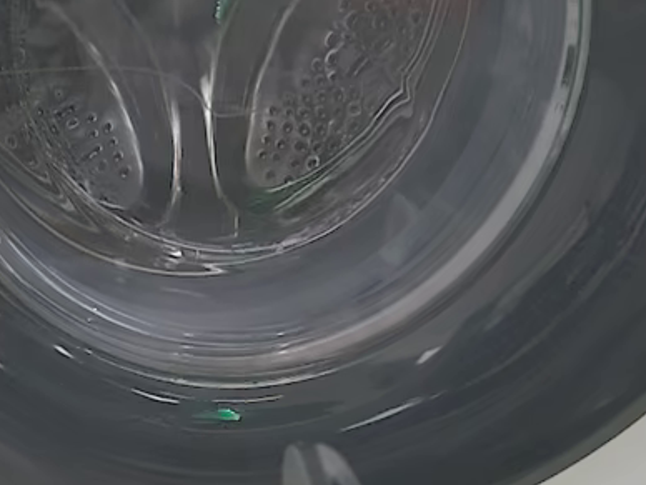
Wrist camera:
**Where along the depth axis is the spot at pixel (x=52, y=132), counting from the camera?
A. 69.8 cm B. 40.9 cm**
B

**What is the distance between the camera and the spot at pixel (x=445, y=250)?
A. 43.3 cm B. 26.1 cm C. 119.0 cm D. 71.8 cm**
A

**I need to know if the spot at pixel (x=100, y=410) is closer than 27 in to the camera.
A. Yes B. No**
A

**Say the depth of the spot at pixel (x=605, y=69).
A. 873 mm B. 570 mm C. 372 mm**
C

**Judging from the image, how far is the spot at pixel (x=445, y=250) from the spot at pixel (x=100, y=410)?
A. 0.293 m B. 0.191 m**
B

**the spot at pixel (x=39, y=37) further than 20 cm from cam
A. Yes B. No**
A

